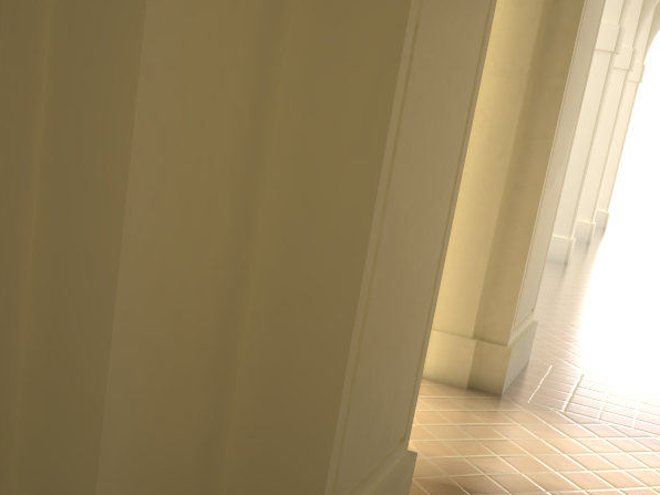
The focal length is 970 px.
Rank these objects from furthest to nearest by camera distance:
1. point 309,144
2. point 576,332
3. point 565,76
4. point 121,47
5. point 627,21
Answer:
point 627,21 → point 576,332 → point 565,76 → point 309,144 → point 121,47

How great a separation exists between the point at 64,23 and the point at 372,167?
4.05ft

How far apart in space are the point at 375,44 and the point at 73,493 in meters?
1.90

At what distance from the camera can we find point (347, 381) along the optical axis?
3886mm

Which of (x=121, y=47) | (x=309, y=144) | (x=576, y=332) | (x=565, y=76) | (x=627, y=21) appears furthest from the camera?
(x=627, y=21)

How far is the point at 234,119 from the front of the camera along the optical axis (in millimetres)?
3513

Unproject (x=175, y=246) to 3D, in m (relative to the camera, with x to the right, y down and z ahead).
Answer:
(-0.51, 0.00, 3.29)

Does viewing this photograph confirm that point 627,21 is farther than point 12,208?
Yes

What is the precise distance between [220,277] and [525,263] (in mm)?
4830

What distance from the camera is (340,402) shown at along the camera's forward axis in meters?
3.86

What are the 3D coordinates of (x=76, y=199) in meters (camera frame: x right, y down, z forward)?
(-0.75, -0.13, 3.02)

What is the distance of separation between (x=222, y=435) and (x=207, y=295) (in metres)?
0.71

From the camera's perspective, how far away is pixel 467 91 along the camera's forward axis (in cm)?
473

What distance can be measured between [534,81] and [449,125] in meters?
3.61

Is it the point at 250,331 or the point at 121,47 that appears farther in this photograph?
the point at 250,331

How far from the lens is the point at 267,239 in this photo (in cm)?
391

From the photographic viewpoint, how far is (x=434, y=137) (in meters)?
4.34

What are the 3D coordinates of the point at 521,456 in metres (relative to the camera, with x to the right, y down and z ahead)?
(1.36, 1.48, 6.72)

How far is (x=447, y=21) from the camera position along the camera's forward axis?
413 centimetres

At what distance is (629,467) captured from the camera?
6.85m

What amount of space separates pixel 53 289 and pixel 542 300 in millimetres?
10521

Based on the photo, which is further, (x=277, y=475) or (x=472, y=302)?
(x=472, y=302)

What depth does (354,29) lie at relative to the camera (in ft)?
12.1
